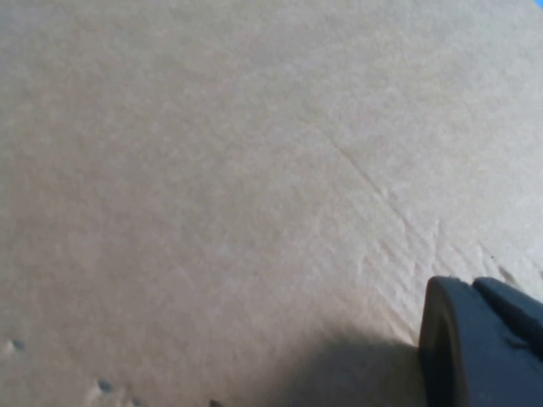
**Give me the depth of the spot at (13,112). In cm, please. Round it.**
11 centimetres

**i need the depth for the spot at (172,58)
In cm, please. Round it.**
14 centimetres

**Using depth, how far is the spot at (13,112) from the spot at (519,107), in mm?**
166 millimetres

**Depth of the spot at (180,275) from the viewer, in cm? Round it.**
11 centimetres

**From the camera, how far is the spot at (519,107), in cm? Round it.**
19 centimetres

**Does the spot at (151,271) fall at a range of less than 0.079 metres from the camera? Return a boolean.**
False

